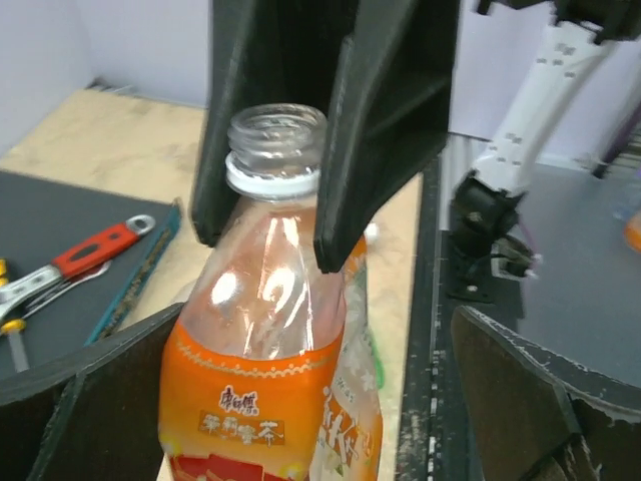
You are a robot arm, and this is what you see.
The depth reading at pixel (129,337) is 4.3 in.
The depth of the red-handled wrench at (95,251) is 21.9 in.
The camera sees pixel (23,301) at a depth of 19.8 in.
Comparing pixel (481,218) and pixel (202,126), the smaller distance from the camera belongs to pixel (481,218).
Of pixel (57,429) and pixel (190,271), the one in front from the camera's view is pixel (57,429).
